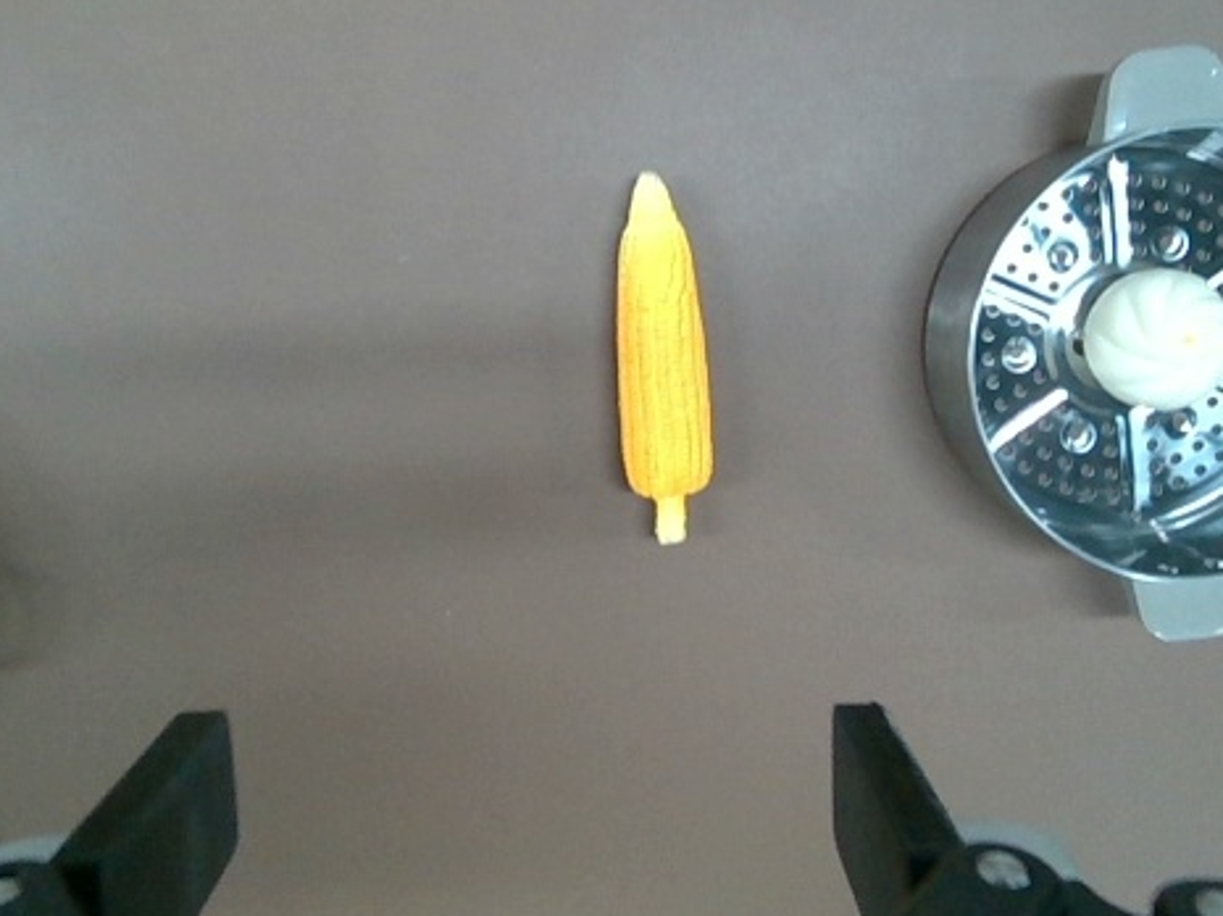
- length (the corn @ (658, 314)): 0.206 m
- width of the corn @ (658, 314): 0.047 m
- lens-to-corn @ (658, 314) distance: 0.545 m
